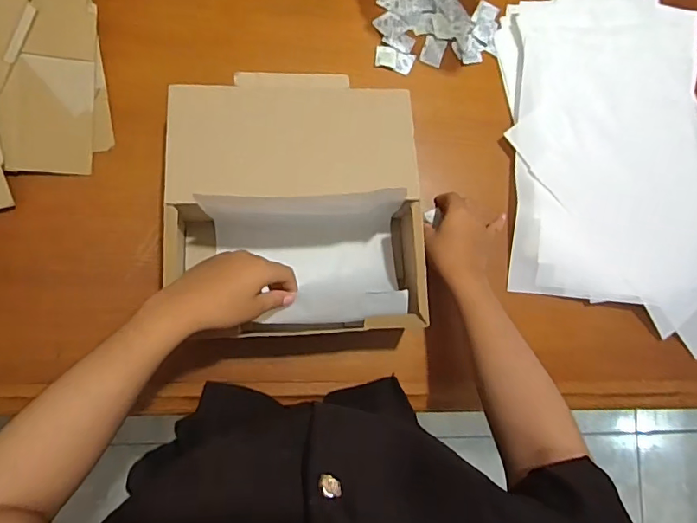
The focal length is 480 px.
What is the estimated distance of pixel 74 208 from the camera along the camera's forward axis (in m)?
0.57

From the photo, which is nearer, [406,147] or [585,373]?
[406,147]

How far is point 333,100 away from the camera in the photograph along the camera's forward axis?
1.775ft

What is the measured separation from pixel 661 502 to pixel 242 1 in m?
1.60

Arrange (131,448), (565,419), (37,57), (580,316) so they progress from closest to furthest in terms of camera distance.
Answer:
(565,419)
(131,448)
(37,57)
(580,316)

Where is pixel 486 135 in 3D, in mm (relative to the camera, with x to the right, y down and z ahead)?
(184, -168, 644)

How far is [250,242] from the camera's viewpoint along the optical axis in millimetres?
597

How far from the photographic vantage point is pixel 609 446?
1.36m

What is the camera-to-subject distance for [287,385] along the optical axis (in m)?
0.59

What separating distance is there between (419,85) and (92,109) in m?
0.41

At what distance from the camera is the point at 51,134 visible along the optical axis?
565 millimetres

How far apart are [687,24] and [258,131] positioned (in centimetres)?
61.7

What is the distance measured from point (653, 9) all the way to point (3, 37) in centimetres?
82.9

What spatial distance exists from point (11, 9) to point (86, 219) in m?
0.24

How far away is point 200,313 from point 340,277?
0.760 feet

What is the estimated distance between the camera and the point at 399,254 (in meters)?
0.60

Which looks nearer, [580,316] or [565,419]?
[565,419]

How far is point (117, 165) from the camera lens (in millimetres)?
586

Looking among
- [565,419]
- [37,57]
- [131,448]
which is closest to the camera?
[565,419]

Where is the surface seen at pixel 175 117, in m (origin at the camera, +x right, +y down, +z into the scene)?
(-0.182, -0.151, 0.507)

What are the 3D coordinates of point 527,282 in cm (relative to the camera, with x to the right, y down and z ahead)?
(23.0, 2.7, 62.4)

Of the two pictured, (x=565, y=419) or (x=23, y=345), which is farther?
(x=23, y=345)

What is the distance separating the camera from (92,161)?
1.901ft
